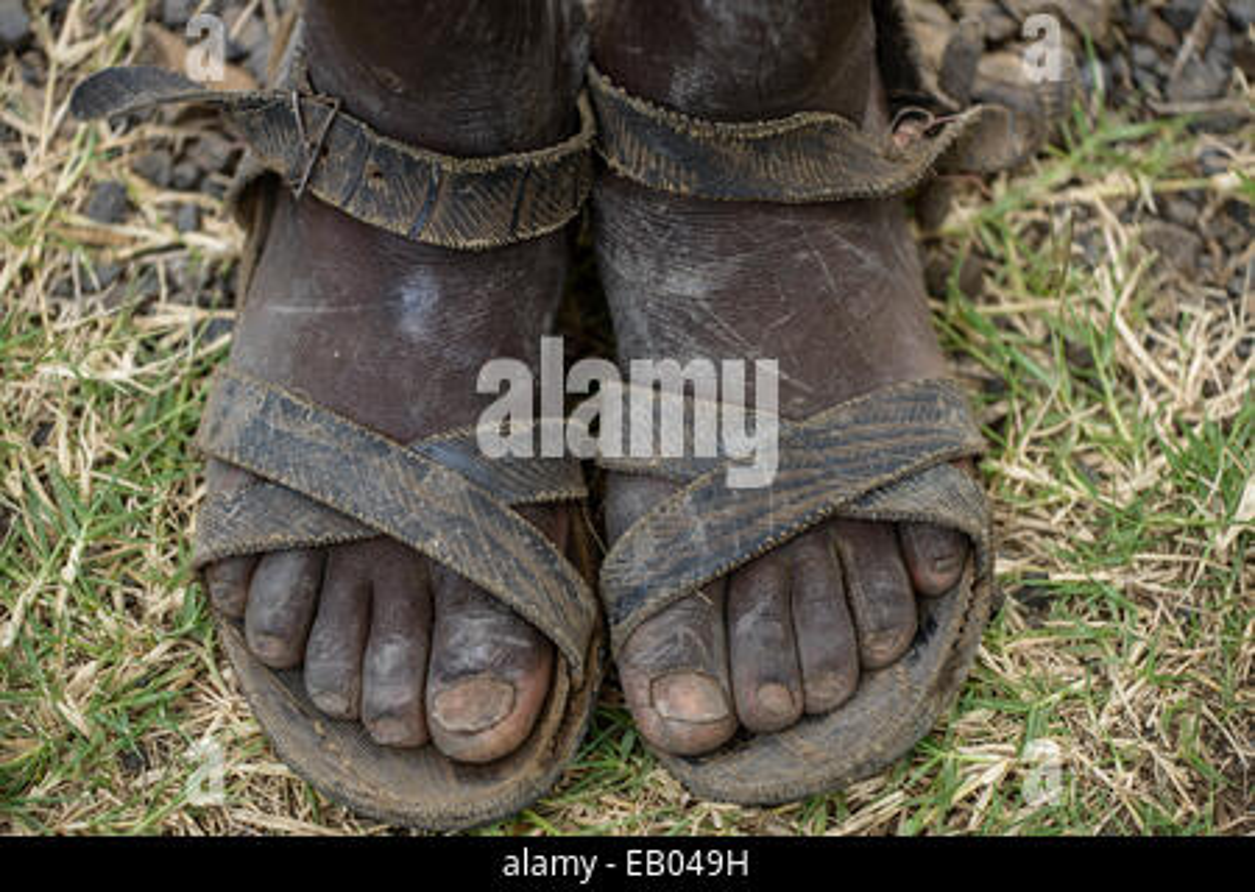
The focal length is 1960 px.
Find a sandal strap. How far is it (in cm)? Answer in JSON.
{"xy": [372, 157], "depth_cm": 50.6}
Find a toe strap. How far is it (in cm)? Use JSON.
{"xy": [391, 503], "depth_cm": 50.8}
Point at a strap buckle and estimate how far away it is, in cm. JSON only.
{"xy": [305, 135], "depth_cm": 50.9}
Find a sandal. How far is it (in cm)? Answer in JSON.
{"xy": [386, 472], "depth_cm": 51.0}
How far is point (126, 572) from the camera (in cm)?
55.7
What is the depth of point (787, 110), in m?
0.52
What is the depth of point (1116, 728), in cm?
52.9
